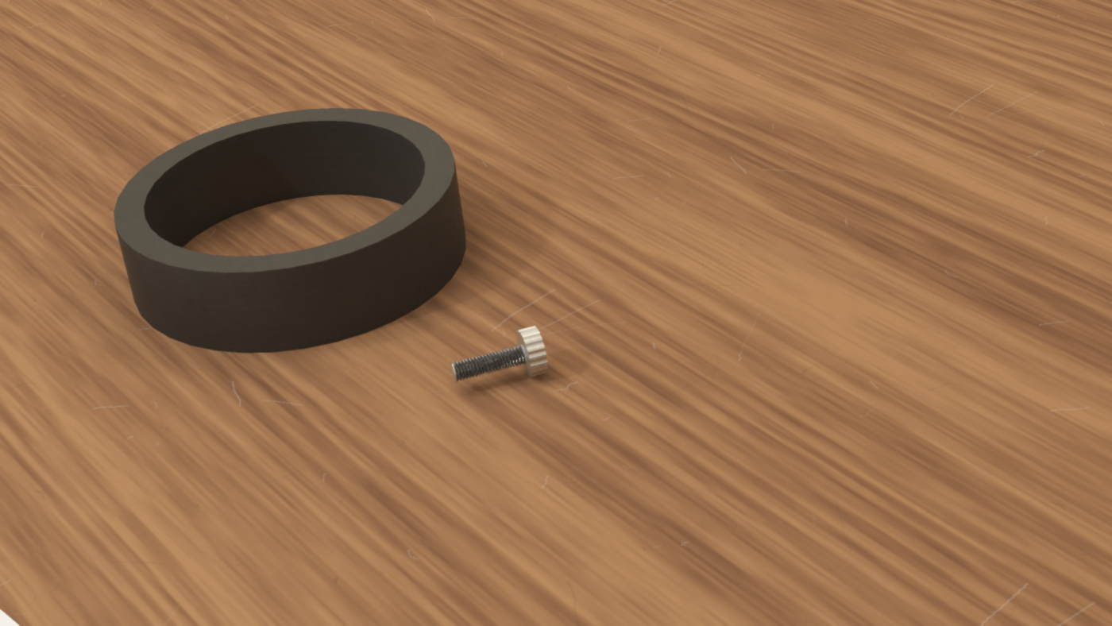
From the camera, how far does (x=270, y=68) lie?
2.153ft

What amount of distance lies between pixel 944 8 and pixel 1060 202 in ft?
0.44

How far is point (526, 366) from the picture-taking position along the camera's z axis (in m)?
0.48

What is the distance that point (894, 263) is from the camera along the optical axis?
0.51m

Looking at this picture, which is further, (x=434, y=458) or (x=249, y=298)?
(x=249, y=298)

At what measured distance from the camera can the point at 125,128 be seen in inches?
24.74

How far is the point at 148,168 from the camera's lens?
1.794ft

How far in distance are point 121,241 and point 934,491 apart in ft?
0.73

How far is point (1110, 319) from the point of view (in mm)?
476

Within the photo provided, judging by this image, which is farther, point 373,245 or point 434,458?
point 373,245

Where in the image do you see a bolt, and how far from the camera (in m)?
(507, 358), 0.476 m

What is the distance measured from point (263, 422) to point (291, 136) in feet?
0.38

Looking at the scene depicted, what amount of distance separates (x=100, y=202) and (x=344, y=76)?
0.10 metres

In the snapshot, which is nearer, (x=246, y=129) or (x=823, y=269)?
(x=823, y=269)

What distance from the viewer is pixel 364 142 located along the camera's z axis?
1.839 ft

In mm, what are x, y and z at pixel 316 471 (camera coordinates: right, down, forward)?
(-55, 37, 457)

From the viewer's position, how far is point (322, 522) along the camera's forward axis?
44.0cm

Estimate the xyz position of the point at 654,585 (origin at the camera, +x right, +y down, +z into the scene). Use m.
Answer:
(0.021, 0.057, 0.409)
